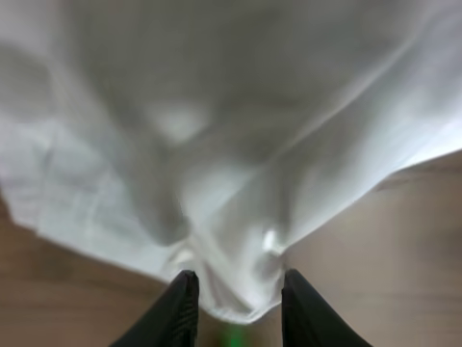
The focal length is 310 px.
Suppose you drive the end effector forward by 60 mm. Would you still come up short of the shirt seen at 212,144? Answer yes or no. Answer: No
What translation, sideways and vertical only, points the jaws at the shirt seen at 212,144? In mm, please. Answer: Left: 7 mm / up: 33 mm
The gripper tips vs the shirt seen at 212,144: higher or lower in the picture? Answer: Lower
